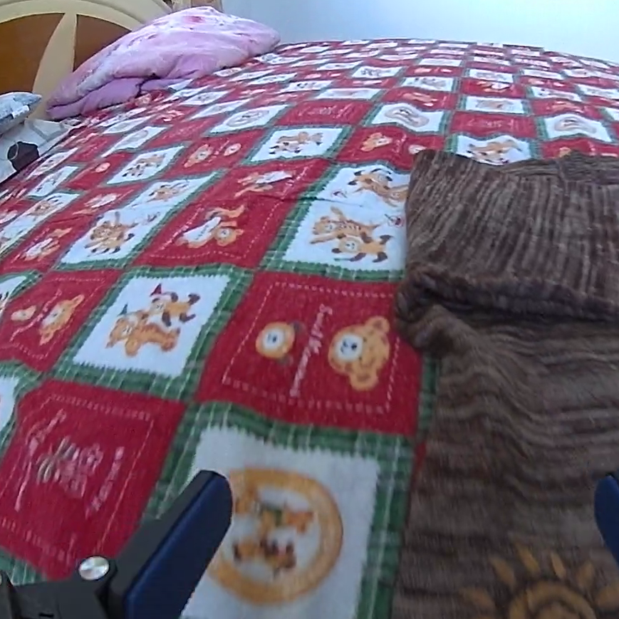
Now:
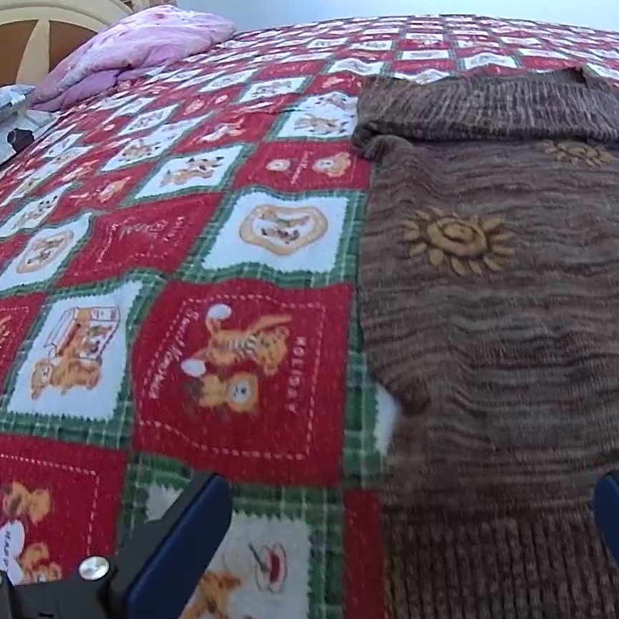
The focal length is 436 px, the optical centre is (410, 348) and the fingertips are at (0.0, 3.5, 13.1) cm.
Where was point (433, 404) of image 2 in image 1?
out of view
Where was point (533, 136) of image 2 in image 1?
out of view
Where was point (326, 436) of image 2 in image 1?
out of view
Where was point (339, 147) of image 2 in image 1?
[374, 302]
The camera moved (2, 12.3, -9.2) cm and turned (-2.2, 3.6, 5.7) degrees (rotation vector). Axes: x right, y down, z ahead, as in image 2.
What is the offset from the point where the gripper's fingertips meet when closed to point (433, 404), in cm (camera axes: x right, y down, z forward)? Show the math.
Same point in image 1: out of view, so can't triangulate
Depth by eye ≈ 14.1 cm
Right of the camera = (x - centre x) * depth / focal length = (433 - 410) * 14.1 / 436 = 0.7 cm
Down from the camera = (y - centre y) * depth / focal length = (404 - 348) * 14.1 / 436 = 1.8 cm
From the fingertips = (right, down, depth) - fingertips = (0.7, 1.8, 14.1) - (0.0, 3.5, 13.1) = (0.7, -1.7, 1.0) cm
Between the fingers? maybe
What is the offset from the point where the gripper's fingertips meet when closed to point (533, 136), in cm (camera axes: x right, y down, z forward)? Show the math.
Same point in image 1: out of view, so can't triangulate
Depth by eye ≈ 28.2 cm
Right of the camera ≈ 9.0 cm
Down from the camera ≈ -15.5 cm
From the fingertips = (right, down, depth) - fingertips = (9.0, -15.5, 28.2) - (0.0, 3.5, 13.1) = (9.0, -19.0, 15.1) cm
Between the fingers? no
